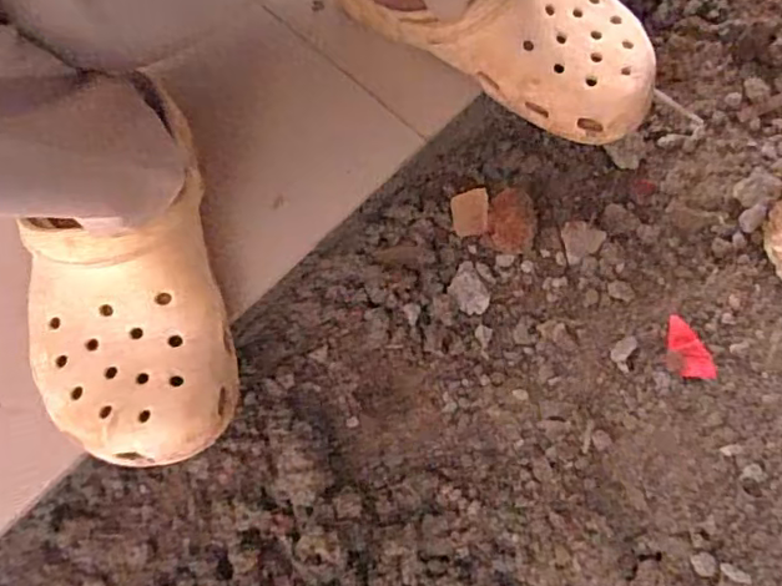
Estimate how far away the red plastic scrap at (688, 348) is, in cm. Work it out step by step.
Edges: (671, 314), (707, 381)
Actual span: about 5.0 cm
Span in pixels = sqrt((707 - 671)^2 + (381 - 314)^2) = 76 px
Focal length: about 700 px
Distance from the camera = focal length * actual span / span in pixels = 700 * 5.0 / 76 = 46.1 cm
